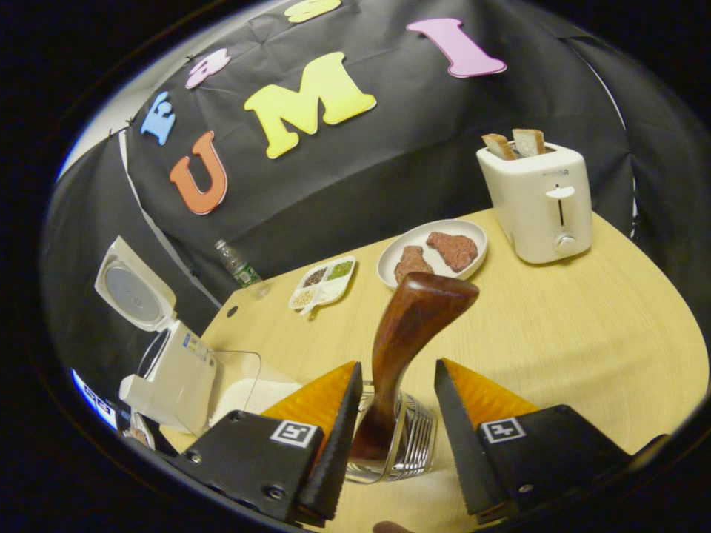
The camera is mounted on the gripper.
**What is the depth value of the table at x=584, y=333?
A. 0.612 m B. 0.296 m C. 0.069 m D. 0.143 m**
D

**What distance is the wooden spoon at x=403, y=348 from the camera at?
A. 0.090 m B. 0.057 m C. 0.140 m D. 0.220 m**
A

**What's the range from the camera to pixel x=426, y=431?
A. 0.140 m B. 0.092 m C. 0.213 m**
A

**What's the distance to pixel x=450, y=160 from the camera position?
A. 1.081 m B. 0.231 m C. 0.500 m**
C

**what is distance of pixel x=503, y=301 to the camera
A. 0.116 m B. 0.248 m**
B

